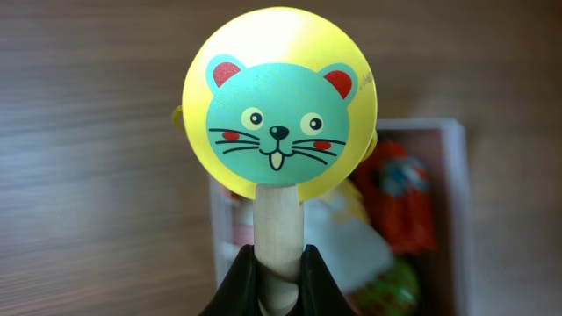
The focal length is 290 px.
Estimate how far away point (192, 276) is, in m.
0.254
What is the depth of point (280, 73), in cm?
7.2
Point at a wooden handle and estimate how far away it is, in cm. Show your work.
Pixel: (277, 210)
Edge pixels: (255, 250), (302, 250)
Span in the image = 302 - 255 = 47 px
Actual span ≈ 1.4 cm
Depth = focal length × actual span / span in the image = 290 × 1.4 / 47 = 8.6 cm
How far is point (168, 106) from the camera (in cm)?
25.4
